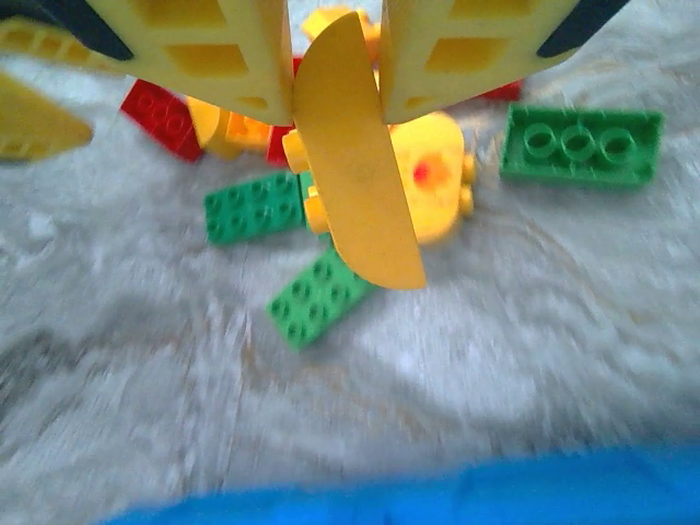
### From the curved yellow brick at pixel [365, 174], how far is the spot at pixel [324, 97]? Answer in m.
0.018 m

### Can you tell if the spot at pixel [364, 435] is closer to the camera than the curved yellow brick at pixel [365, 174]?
no

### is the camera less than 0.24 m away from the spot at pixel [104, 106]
no

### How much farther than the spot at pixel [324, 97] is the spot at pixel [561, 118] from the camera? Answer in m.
0.109 m

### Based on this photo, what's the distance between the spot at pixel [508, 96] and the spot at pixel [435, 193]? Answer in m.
0.071 m

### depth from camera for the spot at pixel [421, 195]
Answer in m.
0.205 m

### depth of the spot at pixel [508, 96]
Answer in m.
0.222 m

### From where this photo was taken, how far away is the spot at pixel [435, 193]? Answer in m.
0.203 m

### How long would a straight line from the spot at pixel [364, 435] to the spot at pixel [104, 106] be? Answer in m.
0.307 m

